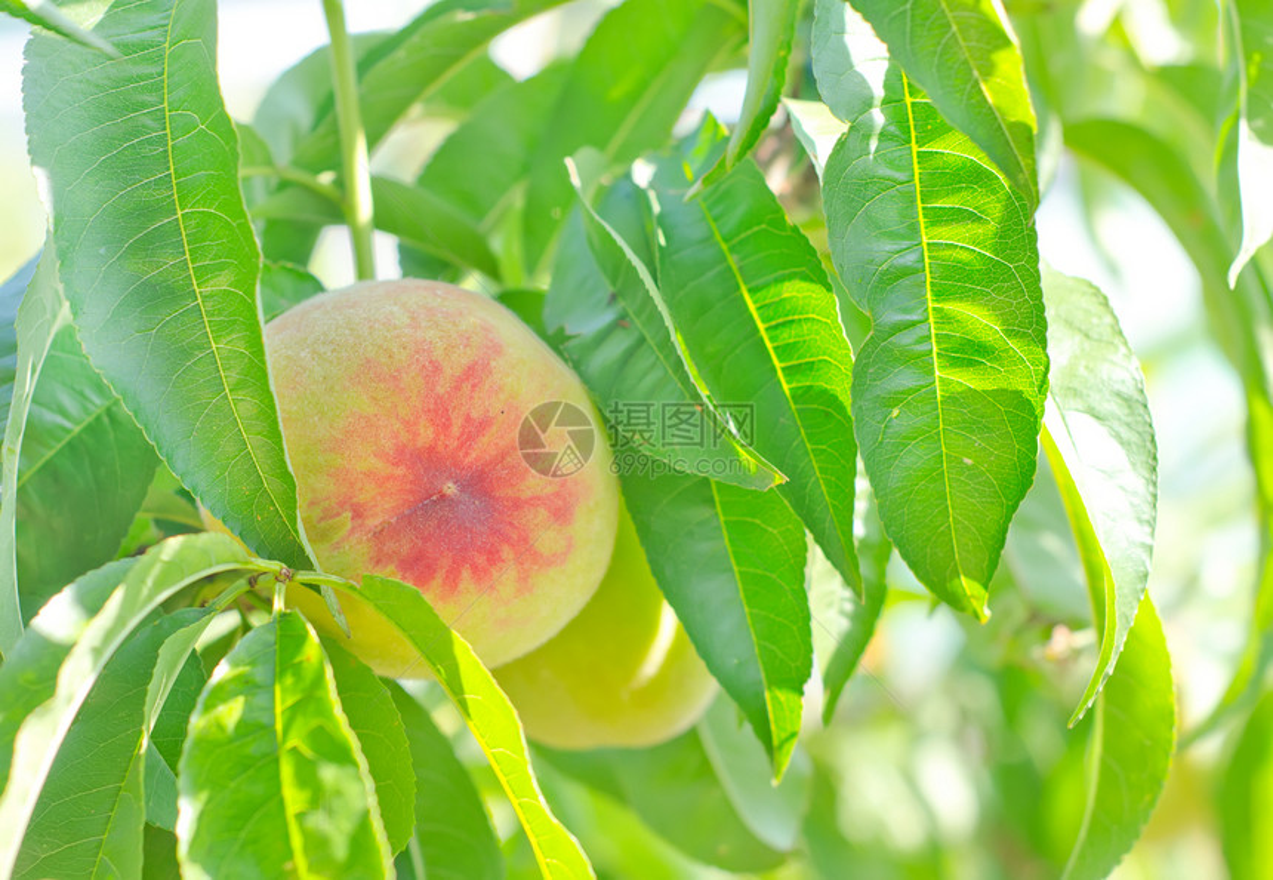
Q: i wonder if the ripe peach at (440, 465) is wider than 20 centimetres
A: Nope.
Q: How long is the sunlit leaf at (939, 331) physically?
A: ~10 centimetres.
